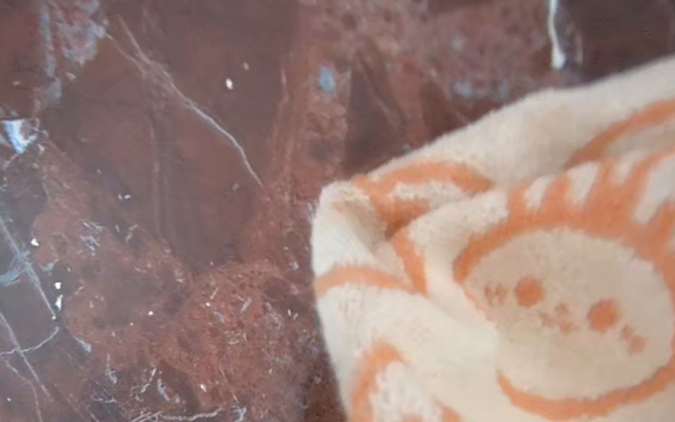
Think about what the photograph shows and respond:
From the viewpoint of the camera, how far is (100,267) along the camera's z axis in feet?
0.53

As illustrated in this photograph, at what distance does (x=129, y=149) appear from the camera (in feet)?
0.50

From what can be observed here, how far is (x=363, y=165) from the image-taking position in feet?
0.44

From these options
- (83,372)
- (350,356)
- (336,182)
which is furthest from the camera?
(83,372)

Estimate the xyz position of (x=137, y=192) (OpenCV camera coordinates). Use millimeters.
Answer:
(-61, -5, 154)

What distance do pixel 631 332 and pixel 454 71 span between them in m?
0.06

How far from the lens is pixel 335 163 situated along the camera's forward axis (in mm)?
136

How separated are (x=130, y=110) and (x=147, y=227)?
0.03 metres

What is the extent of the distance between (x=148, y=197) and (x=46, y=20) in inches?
2.26

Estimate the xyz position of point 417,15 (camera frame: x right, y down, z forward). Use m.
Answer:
(0.017, -0.041, 0.127)

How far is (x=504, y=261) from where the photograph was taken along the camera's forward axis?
0.11m

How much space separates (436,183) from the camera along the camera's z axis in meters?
0.12

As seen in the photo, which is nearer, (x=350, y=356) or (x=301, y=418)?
(x=350, y=356)

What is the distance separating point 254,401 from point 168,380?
31mm

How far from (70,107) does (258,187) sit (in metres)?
0.07

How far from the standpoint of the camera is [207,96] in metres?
0.14

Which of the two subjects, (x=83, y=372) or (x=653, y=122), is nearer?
(x=653, y=122)

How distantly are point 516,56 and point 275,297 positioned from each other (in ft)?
0.27

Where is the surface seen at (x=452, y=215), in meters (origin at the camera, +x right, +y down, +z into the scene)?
(0.024, 0.002, 0.111)

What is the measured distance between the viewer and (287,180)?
0.14 m

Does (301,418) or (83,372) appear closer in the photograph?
(301,418)

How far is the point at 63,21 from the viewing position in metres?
0.16

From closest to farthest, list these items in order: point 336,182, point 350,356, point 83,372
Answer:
1. point 350,356
2. point 336,182
3. point 83,372
